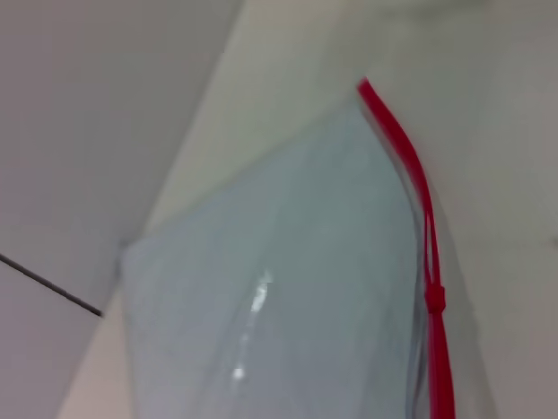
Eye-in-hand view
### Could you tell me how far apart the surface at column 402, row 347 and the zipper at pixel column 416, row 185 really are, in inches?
It's about 3.8 inches.

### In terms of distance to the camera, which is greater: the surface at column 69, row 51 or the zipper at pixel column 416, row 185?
My answer is the surface at column 69, row 51.

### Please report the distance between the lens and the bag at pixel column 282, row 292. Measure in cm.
32.3 centimeters.

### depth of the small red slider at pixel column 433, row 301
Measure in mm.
About 272 millimeters.

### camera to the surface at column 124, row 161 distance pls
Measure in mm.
The surface at column 124, row 161 sits about 408 millimeters away.

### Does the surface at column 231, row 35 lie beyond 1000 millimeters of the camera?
No.

